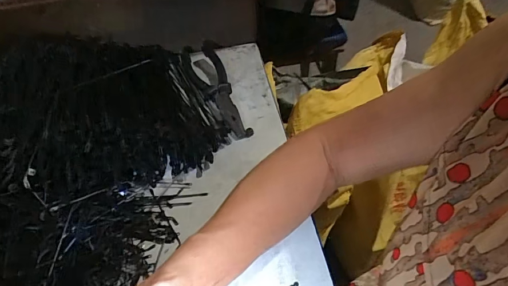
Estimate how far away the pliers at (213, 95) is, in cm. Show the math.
Edges: (204, 41), (245, 138)
Actual span across the view ≈ 14.7 cm
Span in the image = sqrt((245 - 204)^2 + (138 - 41)^2) = 105 px
Focal length ≈ 370 px
Distance = focal length * actual span / span in the image = 370 * 14.7 / 105 = 51.8 cm
